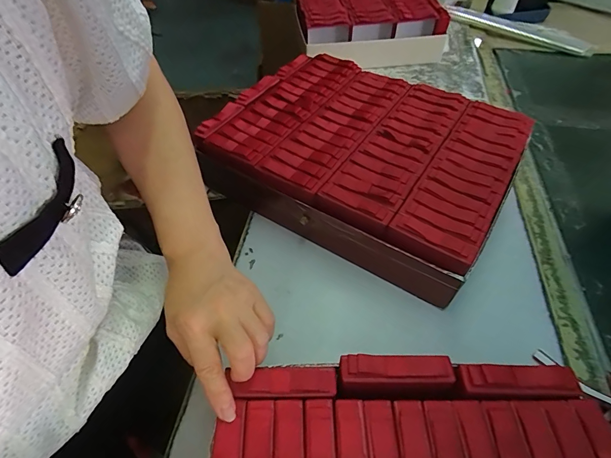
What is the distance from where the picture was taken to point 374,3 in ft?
2.47

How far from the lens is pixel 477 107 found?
493mm

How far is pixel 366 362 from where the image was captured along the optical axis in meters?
0.28

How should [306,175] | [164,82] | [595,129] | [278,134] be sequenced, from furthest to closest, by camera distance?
[595,129] → [278,134] → [306,175] → [164,82]

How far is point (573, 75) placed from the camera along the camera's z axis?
0.80 metres

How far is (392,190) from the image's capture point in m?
0.40

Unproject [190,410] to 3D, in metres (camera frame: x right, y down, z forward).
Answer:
(-0.118, 0.185, 0.350)

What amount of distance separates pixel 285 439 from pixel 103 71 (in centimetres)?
28.0

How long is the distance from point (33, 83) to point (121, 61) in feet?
0.19

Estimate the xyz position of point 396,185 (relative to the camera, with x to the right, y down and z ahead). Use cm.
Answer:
(10.8, -5.1, 40.5)

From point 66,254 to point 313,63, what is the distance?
20.54 inches

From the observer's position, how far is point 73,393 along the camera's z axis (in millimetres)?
259

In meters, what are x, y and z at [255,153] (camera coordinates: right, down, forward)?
(-0.066, -0.099, 0.451)

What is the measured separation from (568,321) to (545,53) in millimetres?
737

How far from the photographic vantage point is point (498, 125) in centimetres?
46.2

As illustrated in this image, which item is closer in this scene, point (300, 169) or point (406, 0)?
point (300, 169)

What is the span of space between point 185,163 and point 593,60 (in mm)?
965

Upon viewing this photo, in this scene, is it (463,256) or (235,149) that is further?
(235,149)

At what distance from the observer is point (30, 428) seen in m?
0.23

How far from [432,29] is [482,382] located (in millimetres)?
737

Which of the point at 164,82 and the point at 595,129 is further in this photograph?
the point at 595,129

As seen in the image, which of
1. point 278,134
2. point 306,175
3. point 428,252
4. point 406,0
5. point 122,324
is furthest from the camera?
point 406,0

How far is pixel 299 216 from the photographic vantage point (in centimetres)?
44.2
